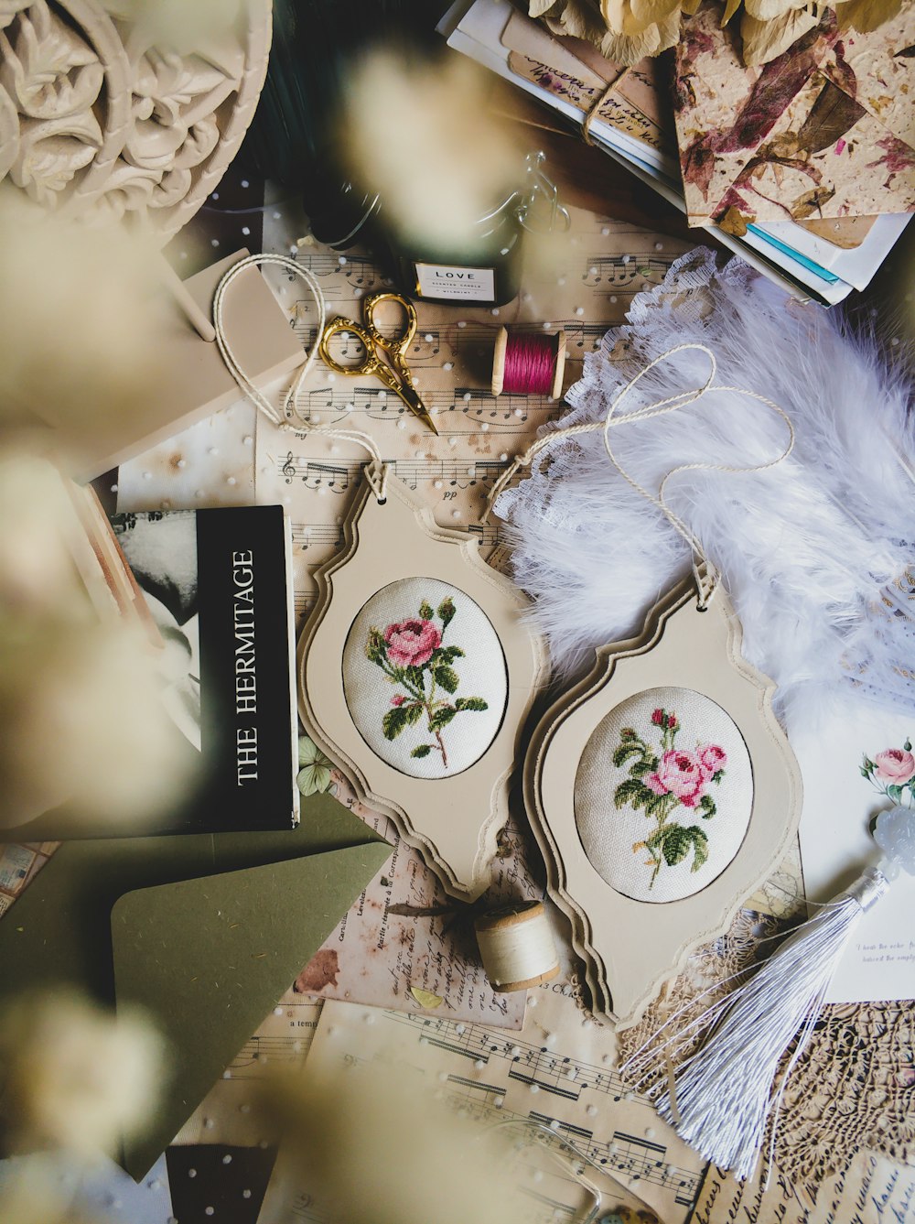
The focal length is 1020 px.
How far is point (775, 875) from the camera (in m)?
0.362
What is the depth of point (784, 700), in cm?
36.0
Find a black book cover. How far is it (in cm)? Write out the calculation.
Pixel: (217, 665)
Edges: (214, 831), (219, 508)
Apparent size = √((219 - 214)² + (831 - 508)²) = 323 px
Actual size ≈ 11.3 cm
Distance = focal length · actual size / apparent size = 1020 · 11.3 / 323 = 35.7 cm
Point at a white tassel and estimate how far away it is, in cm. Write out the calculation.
Pixel: (759, 1037)
Edges: (686, 1140), (907, 813)
Apparent size = √((907 - 686)² + (1140 - 813)²) = 395 px
Actual size ≈ 13.6 cm
Distance = focal length · actual size / apparent size = 1020 · 13.6 / 395 = 35.1 cm
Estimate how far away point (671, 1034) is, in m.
0.360
